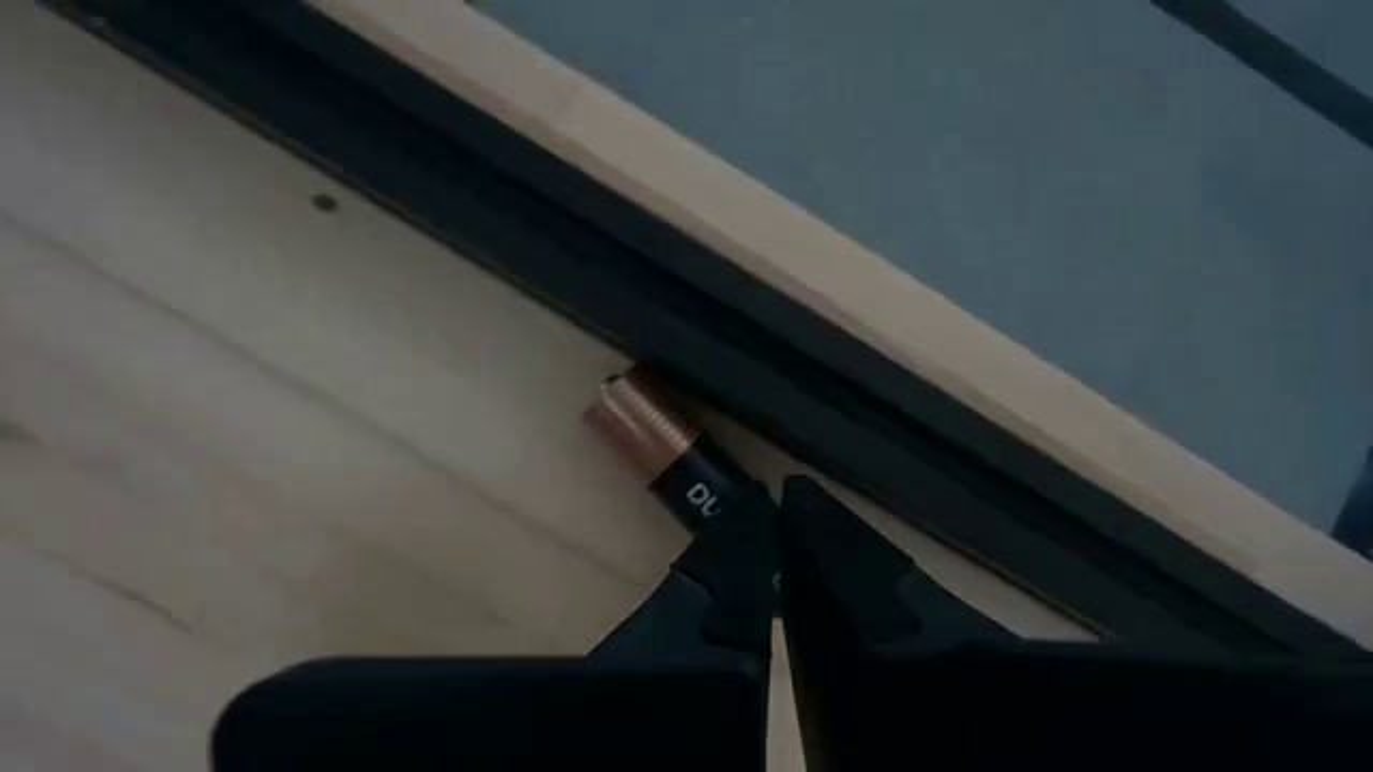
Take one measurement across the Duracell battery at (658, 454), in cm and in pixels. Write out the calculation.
Physical size ≈ 1.2 cm
Edge pixels: (640, 473), (690, 422)
Size in the image = sqrt((690 - 640)^2 + (473 - 422)^2) = 71 px
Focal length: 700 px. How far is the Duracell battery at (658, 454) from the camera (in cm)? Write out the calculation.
Depth = focal length * physical size / size in the image = 700 * 1.2 / 71 = 11.8 cm
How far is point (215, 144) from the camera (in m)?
0.124
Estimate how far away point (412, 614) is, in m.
0.120
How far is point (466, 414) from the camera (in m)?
0.123
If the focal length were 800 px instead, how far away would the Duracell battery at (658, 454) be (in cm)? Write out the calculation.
Depth = focal length * physical size / size in the image = 800 * 1.2 / 71 = 13.5 cm
